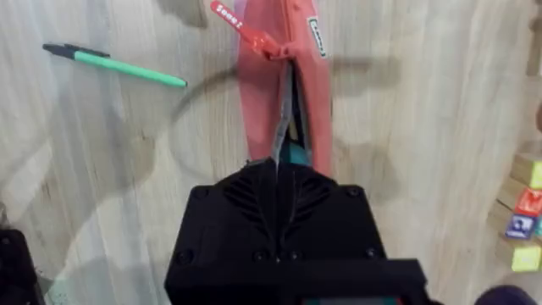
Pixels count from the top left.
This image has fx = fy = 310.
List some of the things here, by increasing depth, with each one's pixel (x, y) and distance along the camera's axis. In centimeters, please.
- green pen: [71, 52]; 31.5 cm
- colorful wooden block: [520, 226]; 34.2 cm

